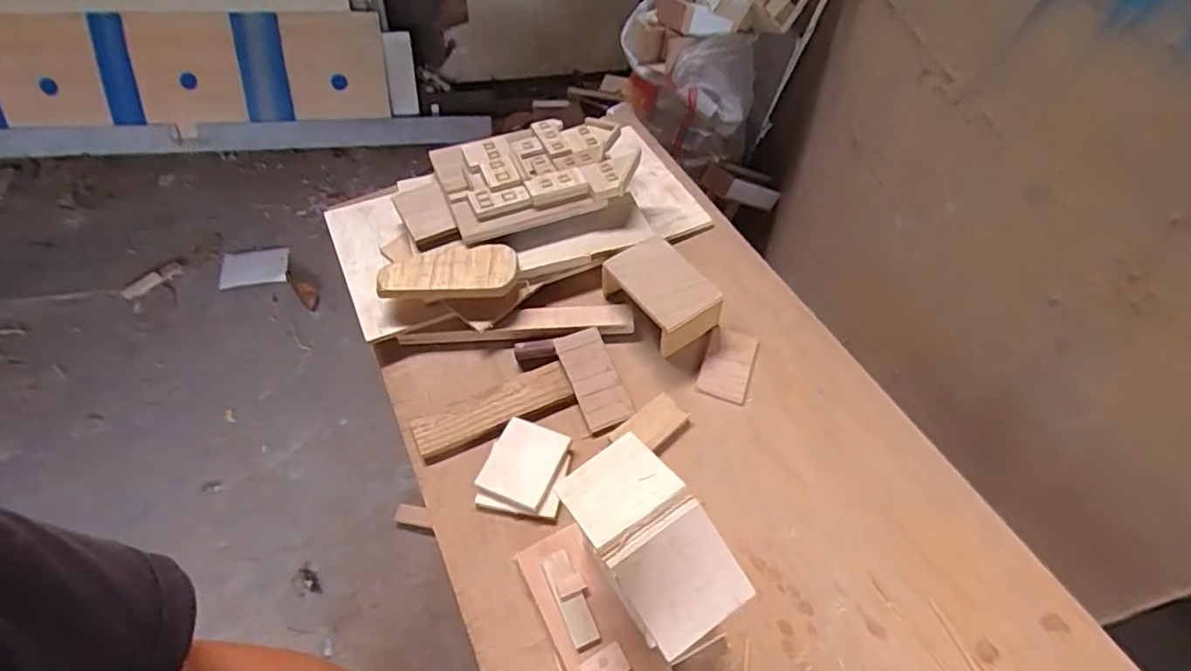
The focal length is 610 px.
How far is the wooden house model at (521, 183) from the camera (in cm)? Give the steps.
Edge pixels: (445, 204), (640, 151)
Real size ≈ 28.5 cm
Size in the image = √((640 − 445)² + (204 − 151)²) = 202 px
Depth = focal length × real size / size in the image = 610 × 28.5 / 202 = 86.1 cm
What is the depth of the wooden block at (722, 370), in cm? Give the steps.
Edge pixels: (738, 331), (718, 398)
Real size ≈ 8.6 cm
Size in the image = √((738 − 718)² + (398 − 331)²) = 70 px
Depth = focal length × real size / size in the image = 610 × 8.6 / 70 = 74.9 cm
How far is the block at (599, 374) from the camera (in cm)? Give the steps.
Edge pixels: (574, 332), (614, 427)
Real size ≈ 12.2 cm
Size in the image = √((614 − 574)² + (427 − 332)²) = 103 px
Depth = focal length × real size / size in the image = 610 × 12.2 / 103 = 72.3 cm
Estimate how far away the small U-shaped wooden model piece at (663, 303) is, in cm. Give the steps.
Edge pixels: (624, 249), (702, 335)
Real size ≈ 14.8 cm
Size in the image = √((702 − 624)² + (335 − 249)²) = 116 px
Depth = focal length × real size / size in the image = 610 × 14.8 / 116 = 77.8 cm
